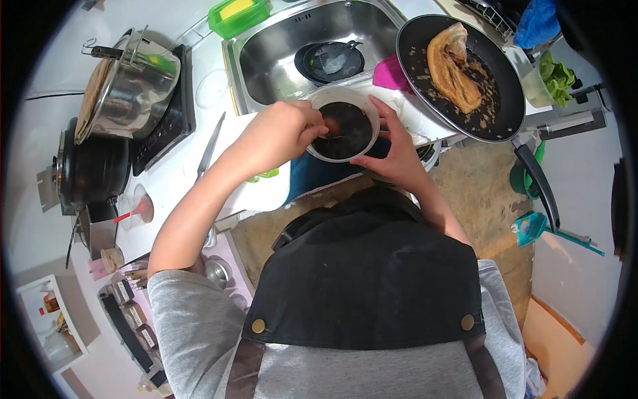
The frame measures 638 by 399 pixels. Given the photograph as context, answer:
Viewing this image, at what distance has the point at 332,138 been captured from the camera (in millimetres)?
303

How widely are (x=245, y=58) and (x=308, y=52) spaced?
18.6 centimetres

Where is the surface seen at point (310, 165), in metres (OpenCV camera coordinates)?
(-0.012, -0.086, 0.378)

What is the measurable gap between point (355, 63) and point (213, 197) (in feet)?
1.770

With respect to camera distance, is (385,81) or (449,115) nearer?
(449,115)

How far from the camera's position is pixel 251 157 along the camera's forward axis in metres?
0.206

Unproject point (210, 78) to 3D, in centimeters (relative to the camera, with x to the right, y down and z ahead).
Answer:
(-28.0, -35.2, 40.0)

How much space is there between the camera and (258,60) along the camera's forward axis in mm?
462

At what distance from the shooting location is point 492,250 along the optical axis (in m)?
1.051

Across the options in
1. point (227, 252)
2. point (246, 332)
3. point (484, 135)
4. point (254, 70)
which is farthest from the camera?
point (227, 252)

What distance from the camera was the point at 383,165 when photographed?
0.893ft

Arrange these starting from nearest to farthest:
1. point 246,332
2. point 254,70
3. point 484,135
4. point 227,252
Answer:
point 246,332 < point 484,135 < point 254,70 < point 227,252

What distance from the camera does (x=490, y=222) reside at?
1.091 m

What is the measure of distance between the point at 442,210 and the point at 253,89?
57.2cm

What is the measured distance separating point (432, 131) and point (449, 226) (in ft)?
0.617

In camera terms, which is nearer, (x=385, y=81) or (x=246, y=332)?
(x=246, y=332)

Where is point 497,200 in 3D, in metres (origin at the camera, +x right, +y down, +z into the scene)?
(1.341, -0.083, 1.059)

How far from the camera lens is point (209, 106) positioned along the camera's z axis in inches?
16.15

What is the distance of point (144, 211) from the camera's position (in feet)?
1.620

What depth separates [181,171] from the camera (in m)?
0.447

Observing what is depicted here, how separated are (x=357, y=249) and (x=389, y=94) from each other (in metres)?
0.309

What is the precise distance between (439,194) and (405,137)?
0.329 ft

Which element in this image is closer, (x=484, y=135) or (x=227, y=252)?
(x=484, y=135)
